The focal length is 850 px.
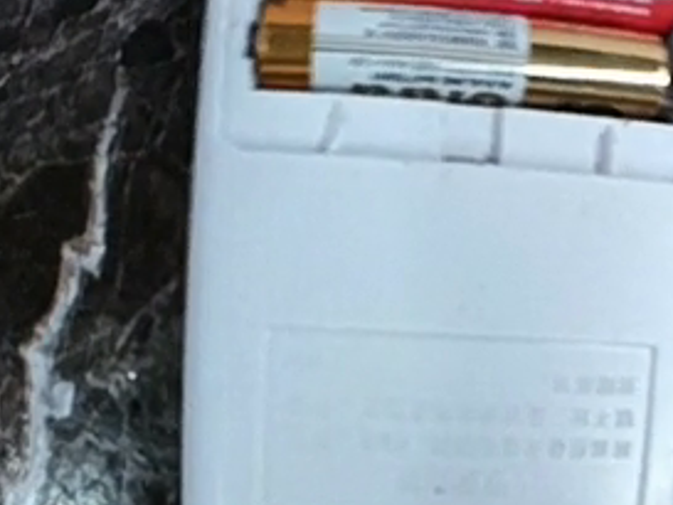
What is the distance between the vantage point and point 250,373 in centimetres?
7.7

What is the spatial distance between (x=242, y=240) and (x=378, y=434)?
0.071ft

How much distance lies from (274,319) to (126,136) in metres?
0.03

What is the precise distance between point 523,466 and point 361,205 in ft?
0.09

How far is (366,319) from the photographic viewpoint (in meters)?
0.08

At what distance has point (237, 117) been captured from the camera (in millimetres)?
77

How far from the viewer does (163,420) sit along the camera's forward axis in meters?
0.10

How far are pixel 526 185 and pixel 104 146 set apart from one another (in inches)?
1.92

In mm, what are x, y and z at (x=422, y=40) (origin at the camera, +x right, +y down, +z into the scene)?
(8, -20, 77)

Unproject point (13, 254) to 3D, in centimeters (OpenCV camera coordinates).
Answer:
(-3.8, 0.0, 9.6)

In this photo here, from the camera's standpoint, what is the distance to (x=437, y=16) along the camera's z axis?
7.8 centimetres

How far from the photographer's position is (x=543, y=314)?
76 mm

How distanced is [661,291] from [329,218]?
3.2cm

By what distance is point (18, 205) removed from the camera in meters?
0.10

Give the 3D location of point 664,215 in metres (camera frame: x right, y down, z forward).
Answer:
(0.031, -0.004, 0.076)

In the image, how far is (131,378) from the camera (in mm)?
96

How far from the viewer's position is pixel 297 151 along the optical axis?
0.252 ft
